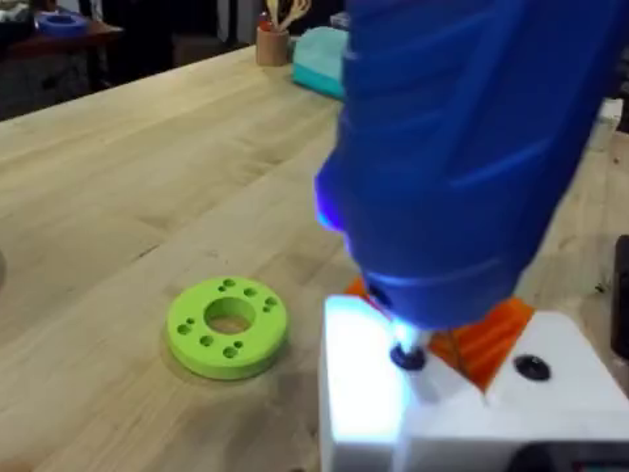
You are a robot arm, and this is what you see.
<question>Need depth of pixel 38,220 from the camera.
A. 0.284 m
B. 0.440 m
C. 0.682 m
D. 1.056 m</question>
<answer>B</answer>
<question>Need depth of pixel 247,143 from the camera.
A. 0.273 m
B. 0.412 m
C. 0.620 m
D. 0.182 m</question>
<answer>C</answer>
<question>Need depth of pixel 278,232 from the camera.
A. 0.474 m
B. 0.330 m
C. 0.680 m
D. 0.975 m</question>
<answer>A</answer>
<question>Need depth of pixel 38,432 from the camera.
A. 0.591 m
B. 0.282 m</question>
<answer>B</answer>
